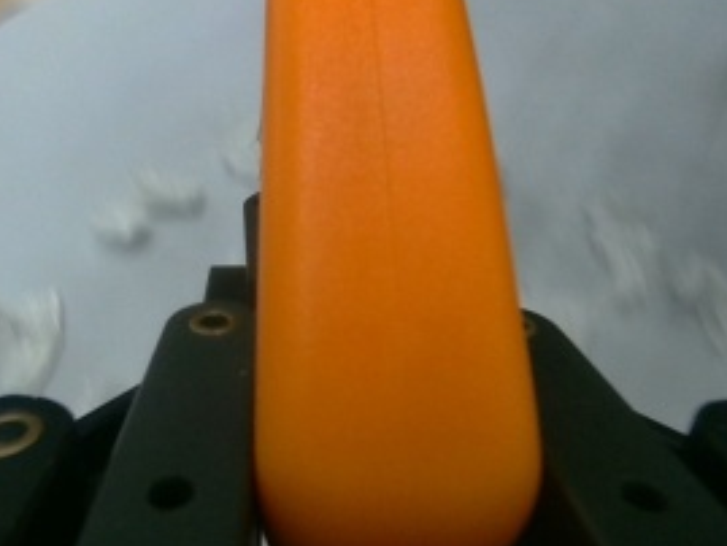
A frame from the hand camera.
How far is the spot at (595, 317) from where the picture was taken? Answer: Approximately 25.4 cm
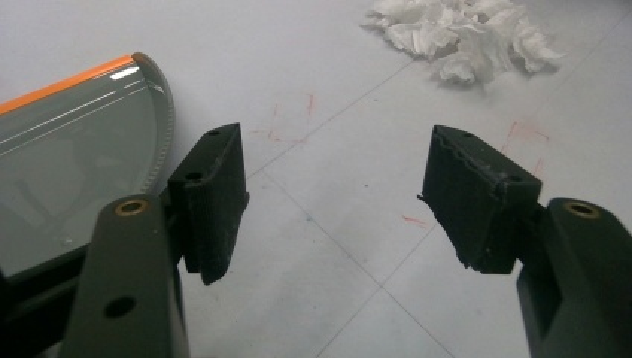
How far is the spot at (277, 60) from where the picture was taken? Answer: Approximately 24.2 cm
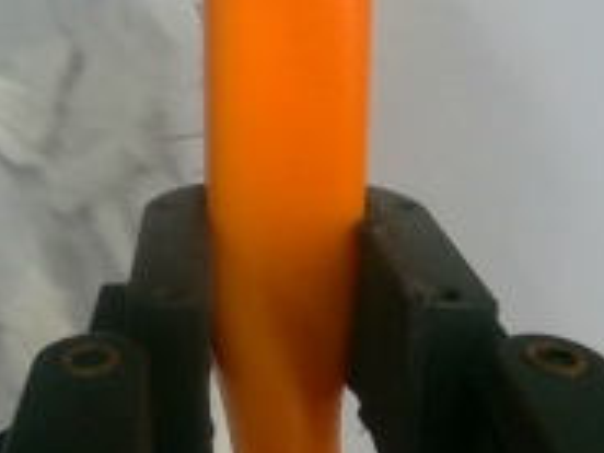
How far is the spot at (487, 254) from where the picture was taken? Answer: Approximately 24.0 cm
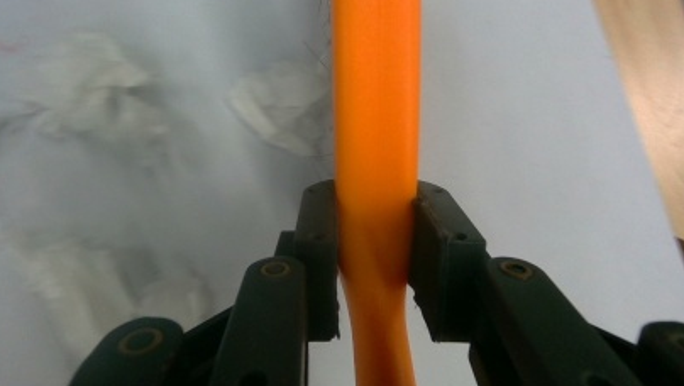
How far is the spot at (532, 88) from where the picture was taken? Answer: Approximately 19.1 cm
